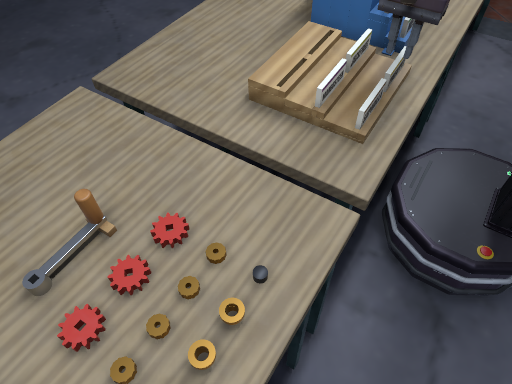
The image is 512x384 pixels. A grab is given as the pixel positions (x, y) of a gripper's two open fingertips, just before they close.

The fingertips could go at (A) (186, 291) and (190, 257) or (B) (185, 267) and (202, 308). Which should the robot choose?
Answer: B

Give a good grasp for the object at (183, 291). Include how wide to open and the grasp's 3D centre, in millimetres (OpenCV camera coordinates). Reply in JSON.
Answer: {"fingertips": [[171, 296], [206, 282]], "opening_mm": 51, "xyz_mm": [-94, 138, 556]}

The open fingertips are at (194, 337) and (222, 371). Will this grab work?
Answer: Yes

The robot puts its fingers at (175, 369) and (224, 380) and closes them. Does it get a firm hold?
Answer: No

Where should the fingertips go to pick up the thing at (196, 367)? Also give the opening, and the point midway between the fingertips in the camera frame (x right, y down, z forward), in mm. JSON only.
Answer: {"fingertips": [[183, 368], [223, 347]], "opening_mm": 56, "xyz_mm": [-66, 209, 494]}

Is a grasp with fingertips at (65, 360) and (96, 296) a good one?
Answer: Yes

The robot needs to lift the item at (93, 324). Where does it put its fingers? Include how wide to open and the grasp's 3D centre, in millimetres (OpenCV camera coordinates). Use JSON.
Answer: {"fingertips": [[56, 353], [107, 304]], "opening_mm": 82, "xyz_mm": [-231, 182, 523]}

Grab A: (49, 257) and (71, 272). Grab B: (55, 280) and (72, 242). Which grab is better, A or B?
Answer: A

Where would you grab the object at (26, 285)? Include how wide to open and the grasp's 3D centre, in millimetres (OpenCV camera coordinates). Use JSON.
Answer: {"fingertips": [[49, 251], [79, 270]], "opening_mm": 64, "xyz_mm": [-286, 103, 584]}

